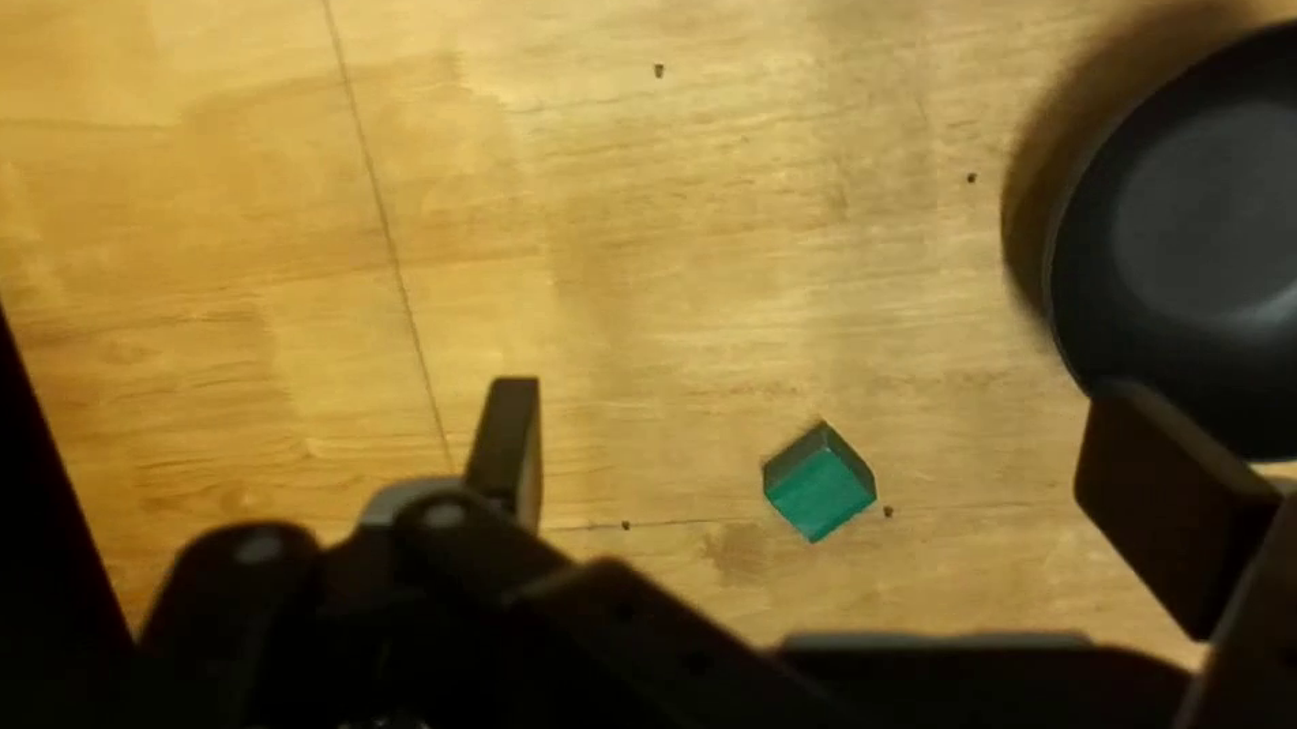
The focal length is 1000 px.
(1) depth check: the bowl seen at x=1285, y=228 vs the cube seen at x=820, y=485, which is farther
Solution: the cube
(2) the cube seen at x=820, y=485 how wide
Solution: 5.5 cm
